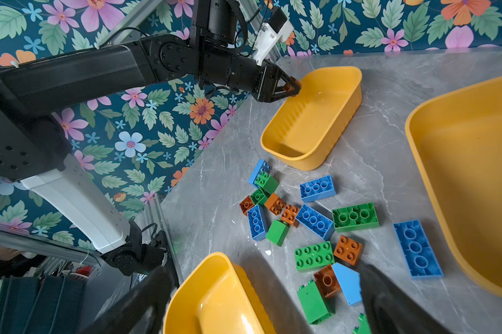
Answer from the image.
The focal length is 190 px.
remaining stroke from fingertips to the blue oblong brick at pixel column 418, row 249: 4 inches
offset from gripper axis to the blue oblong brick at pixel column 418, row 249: right: 8 inches and down: 5 inches
